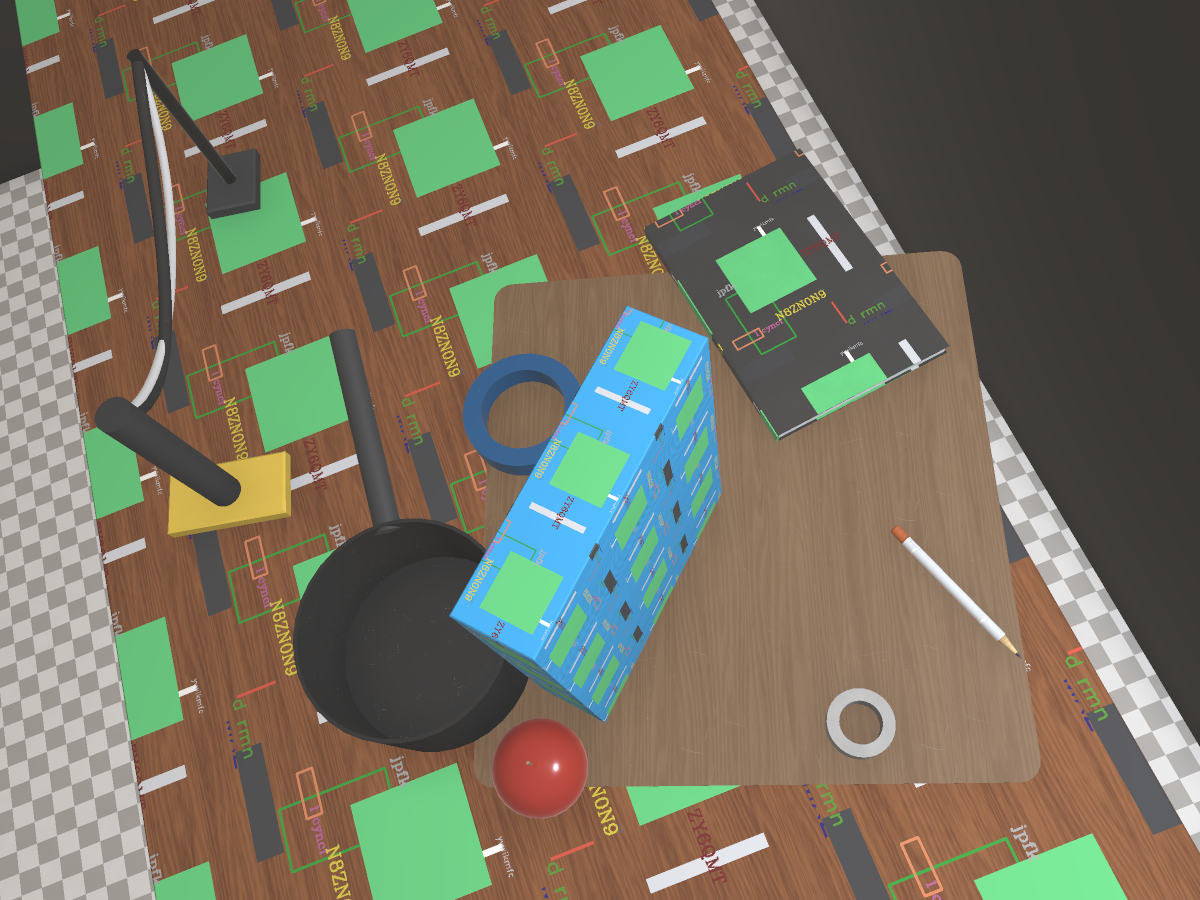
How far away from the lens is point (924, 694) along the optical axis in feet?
2.504

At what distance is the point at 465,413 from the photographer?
2.898 feet

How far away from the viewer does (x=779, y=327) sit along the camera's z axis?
88.3 cm

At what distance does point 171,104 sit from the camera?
925 millimetres

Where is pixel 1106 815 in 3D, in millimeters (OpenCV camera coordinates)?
(366, 264, 716)

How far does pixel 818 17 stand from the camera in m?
1.585

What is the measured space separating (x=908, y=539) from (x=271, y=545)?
1.808 ft

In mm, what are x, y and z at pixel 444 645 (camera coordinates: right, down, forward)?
(-130, 163, 827)

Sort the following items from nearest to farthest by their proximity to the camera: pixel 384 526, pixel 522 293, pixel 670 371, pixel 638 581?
pixel 670 371, pixel 638 581, pixel 384 526, pixel 522 293

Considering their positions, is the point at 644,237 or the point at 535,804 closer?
the point at 535,804

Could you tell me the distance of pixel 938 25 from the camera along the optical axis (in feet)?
4.014

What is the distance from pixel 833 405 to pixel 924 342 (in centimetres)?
9.8

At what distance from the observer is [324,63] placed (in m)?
1.099

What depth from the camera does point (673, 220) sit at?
3.087 ft

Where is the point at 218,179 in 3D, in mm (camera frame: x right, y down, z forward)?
(-400, -283, 1039)

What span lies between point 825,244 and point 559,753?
1.665ft

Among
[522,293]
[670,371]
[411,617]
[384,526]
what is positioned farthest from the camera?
[522,293]

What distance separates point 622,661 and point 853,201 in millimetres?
1153

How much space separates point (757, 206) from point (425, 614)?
0.482 m

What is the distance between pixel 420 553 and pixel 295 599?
123mm

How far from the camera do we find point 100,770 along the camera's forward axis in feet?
4.858

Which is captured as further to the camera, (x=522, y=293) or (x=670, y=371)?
(x=522, y=293)

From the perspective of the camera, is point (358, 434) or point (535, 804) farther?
point (358, 434)
